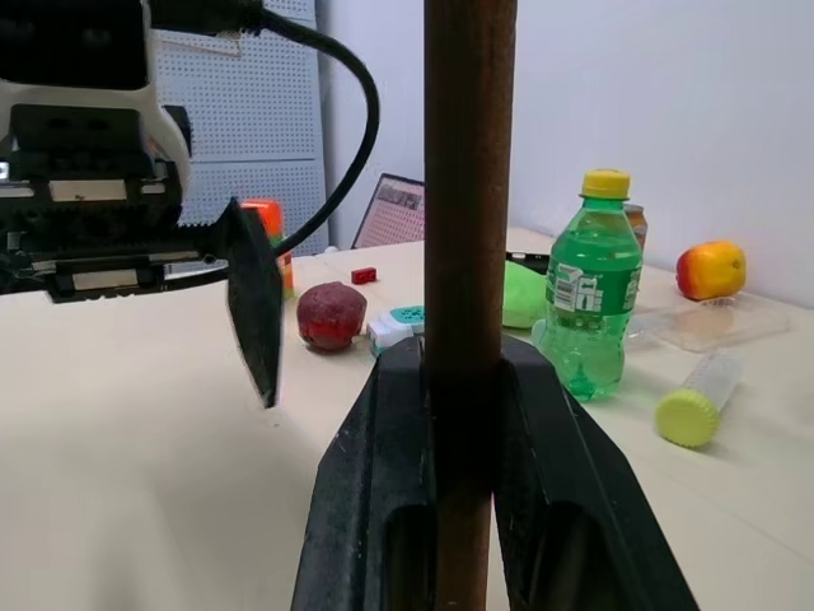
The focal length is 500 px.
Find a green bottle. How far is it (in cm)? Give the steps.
Location: (594, 270)
Edges: (549, 277), (636, 292)
Span in pixels = √((636 - 549)² + (292 - 277)²) = 88 px
Real span ≈ 5.8 cm
Distance from the camera = focal length × real span / span in pixels = 500 × 5.8 / 88 = 33.0 cm
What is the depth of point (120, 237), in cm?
16.8
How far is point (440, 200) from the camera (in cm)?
7.4
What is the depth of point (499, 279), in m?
0.078
